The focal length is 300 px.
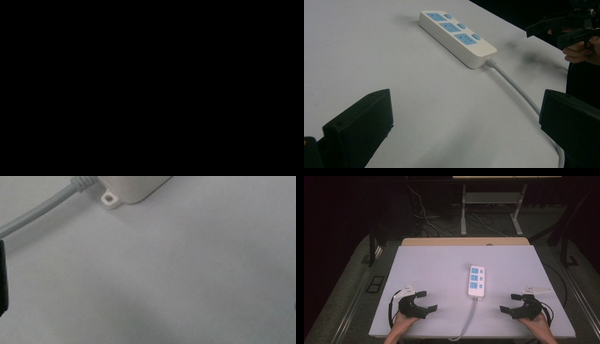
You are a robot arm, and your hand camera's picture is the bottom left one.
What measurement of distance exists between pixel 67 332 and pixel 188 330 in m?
0.07

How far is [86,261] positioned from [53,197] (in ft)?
0.17

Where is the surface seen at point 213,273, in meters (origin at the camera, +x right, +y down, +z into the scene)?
(0.034, 0.007, 0.164)

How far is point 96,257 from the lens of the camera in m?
0.19

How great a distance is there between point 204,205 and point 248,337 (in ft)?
0.26

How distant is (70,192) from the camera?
0.643ft

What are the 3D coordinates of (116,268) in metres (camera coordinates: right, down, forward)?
(-0.019, 0.005, 0.179)

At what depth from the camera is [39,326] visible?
0.562ft

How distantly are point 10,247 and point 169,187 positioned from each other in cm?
11.9

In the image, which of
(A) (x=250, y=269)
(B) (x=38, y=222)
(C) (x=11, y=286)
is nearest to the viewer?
(A) (x=250, y=269)

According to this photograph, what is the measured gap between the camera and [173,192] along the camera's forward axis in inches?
7.79

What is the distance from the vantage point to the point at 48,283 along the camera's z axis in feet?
0.60

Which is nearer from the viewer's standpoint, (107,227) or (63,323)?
(63,323)

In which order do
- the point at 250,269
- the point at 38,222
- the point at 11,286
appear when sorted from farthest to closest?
1. the point at 38,222
2. the point at 11,286
3. the point at 250,269

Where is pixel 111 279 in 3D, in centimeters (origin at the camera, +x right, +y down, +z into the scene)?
(-2.1, 1.1, 17.6)

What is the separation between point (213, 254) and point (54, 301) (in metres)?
0.10

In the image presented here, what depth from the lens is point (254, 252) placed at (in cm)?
16.4

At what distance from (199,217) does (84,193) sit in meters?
0.09

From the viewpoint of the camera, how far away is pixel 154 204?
7.72 inches

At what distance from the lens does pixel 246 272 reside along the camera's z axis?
160 mm

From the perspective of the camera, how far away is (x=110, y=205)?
198 mm

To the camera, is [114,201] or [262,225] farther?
[114,201]
